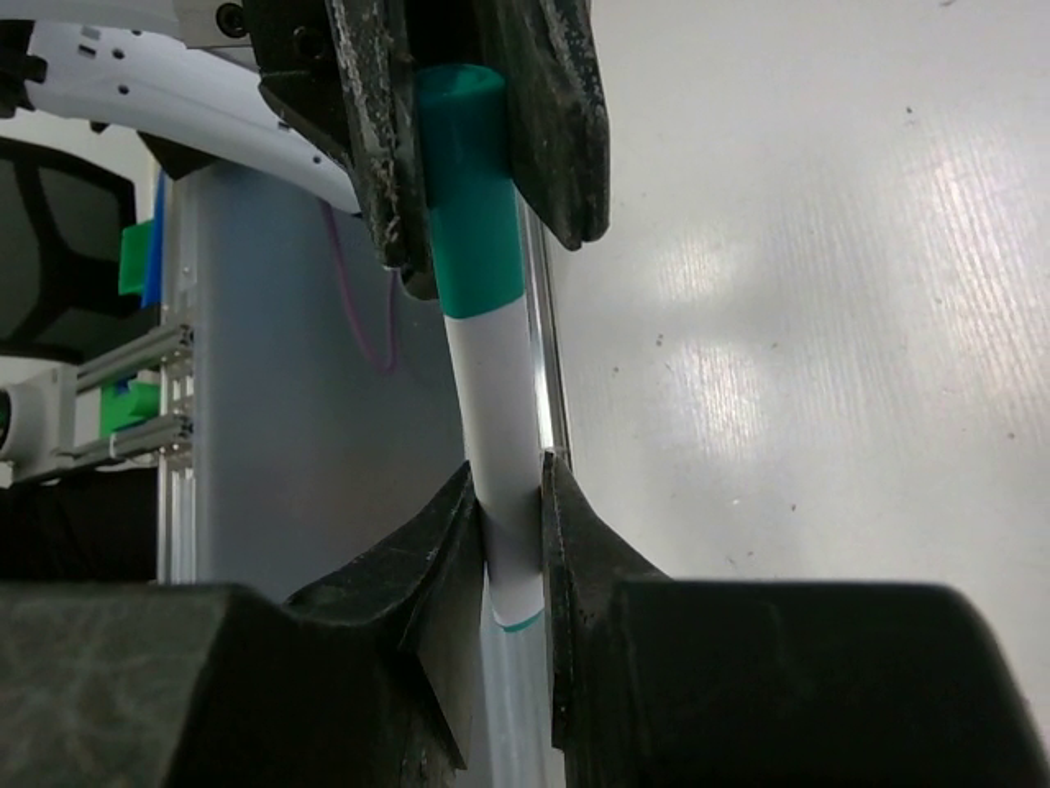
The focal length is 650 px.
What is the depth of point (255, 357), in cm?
74.7
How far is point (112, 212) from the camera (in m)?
1.355
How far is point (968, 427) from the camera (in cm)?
37.2
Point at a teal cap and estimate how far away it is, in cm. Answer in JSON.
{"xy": [476, 237], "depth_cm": 8.8}
